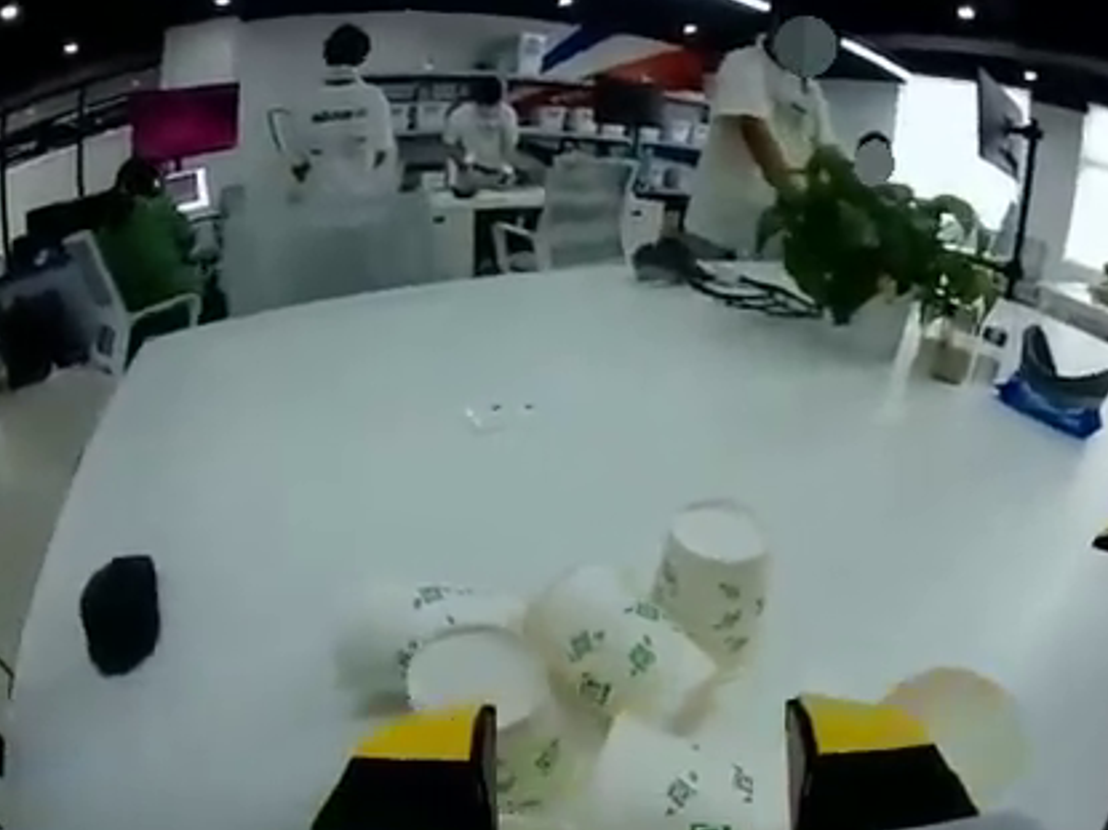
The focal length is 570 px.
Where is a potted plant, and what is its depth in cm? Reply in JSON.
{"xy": [866, 249], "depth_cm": 71.8}
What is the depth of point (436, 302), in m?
0.906
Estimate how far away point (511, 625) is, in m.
0.252
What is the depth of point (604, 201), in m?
2.434
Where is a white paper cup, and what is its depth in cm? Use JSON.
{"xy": [711, 583], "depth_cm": 26.6}
